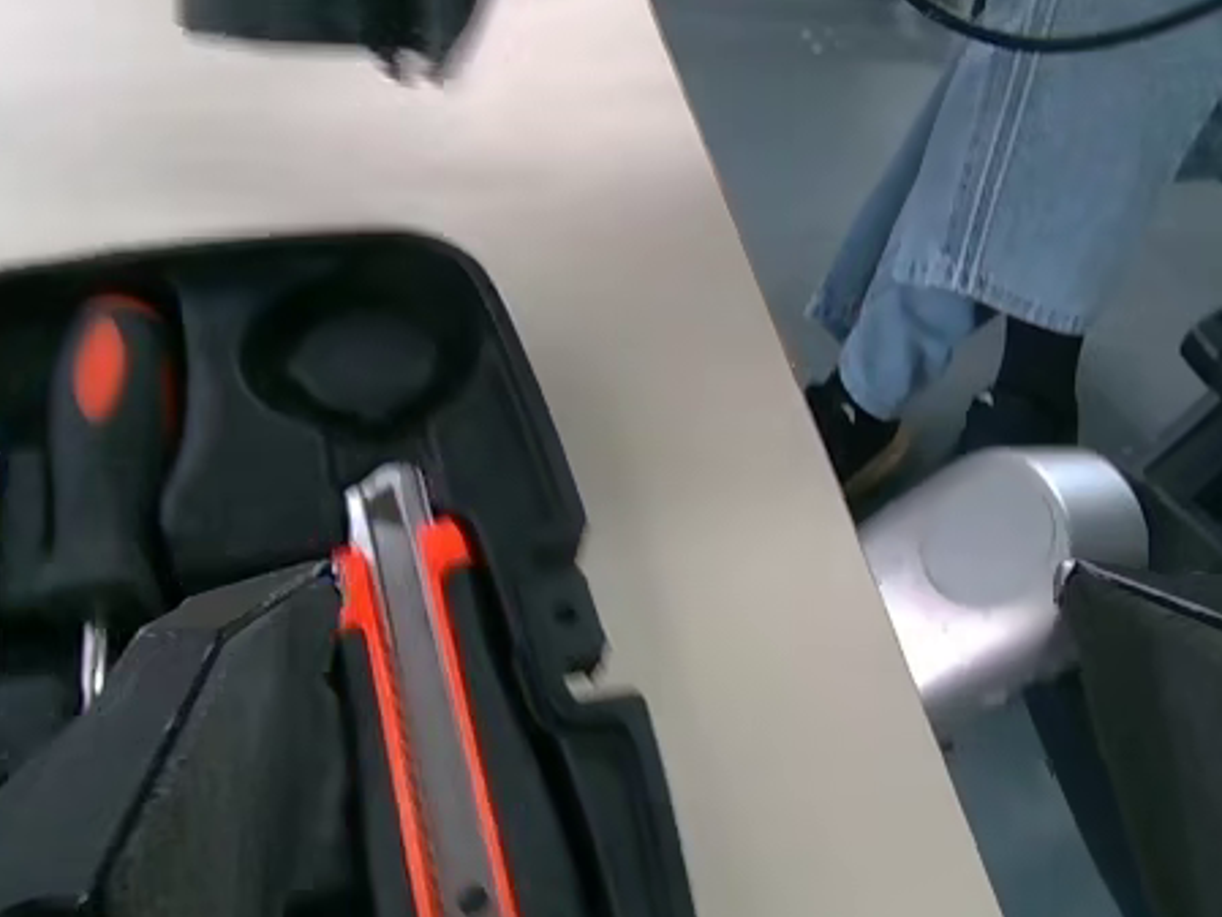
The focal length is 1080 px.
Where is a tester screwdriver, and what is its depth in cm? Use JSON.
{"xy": [112, 390], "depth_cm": 23.6}
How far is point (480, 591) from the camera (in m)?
0.215
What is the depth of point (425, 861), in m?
0.182
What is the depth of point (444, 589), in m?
0.213
